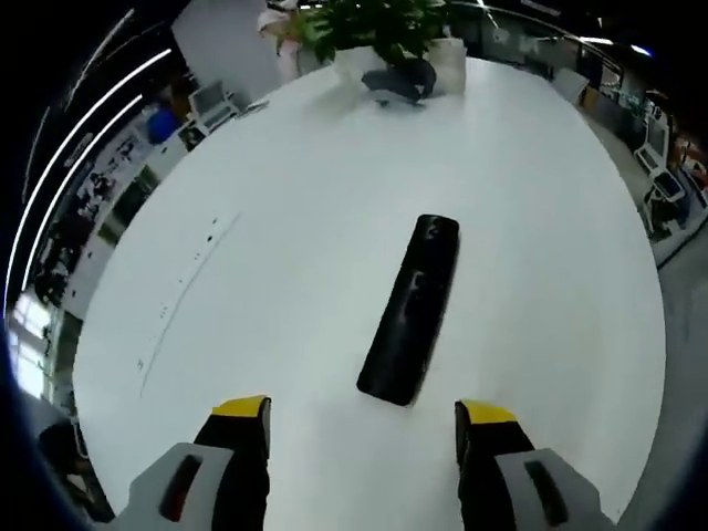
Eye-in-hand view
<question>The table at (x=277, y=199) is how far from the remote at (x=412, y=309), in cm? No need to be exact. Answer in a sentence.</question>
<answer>The straight-line distance between the remote at (x=412, y=309) and the table at (x=277, y=199) is 22 cm.</answer>
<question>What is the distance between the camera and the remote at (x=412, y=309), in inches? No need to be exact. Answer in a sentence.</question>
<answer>The camera sees the remote at (x=412, y=309) at a depth of 6 in.</answer>
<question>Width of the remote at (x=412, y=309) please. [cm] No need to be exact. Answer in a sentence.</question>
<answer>In reality, the remote at (x=412, y=309) is 4 cm wide.</answer>
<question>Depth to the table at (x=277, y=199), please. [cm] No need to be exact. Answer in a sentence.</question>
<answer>From the viewpoint of this photo, the table at (x=277, y=199) is 27 cm away.</answer>
